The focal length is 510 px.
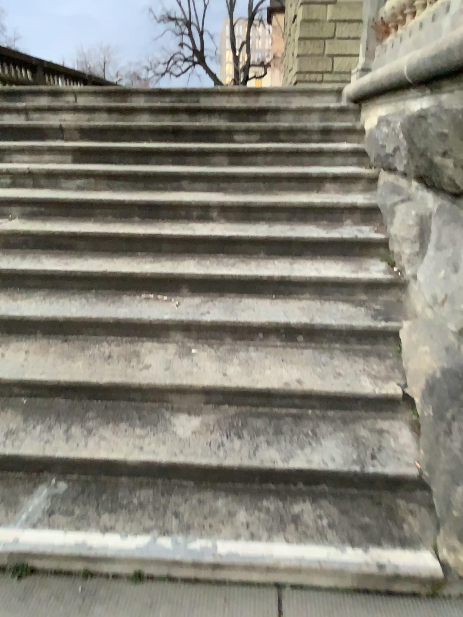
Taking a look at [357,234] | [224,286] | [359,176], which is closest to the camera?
[224,286]

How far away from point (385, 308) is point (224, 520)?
136cm

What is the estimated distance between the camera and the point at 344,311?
2.58 meters

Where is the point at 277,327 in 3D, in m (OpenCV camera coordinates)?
(0.23, 0.13, 2.54)

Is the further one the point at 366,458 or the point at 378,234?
the point at 378,234

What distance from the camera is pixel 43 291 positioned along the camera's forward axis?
278 cm

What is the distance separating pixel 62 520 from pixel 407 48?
10.7 ft

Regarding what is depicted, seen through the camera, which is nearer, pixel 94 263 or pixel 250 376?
pixel 250 376

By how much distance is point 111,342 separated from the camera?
251cm

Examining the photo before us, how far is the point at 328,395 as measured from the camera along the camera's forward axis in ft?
7.26

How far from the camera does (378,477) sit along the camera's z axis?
6.23ft

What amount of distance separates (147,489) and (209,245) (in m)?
1.55

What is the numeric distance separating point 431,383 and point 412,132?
967 millimetres

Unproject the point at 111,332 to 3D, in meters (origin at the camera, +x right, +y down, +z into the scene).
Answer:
(-0.60, 0.16, 2.57)

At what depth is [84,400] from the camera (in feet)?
7.40

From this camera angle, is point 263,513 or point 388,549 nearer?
point 388,549

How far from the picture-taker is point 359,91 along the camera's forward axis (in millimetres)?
3588

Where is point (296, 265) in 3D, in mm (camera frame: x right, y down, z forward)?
(375, -208, 2895)

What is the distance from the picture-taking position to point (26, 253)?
3.02 metres

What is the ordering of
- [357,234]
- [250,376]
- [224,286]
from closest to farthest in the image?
[250,376]
[224,286]
[357,234]

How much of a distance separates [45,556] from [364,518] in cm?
111

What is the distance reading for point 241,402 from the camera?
226 cm

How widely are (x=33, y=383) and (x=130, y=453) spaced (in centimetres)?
59
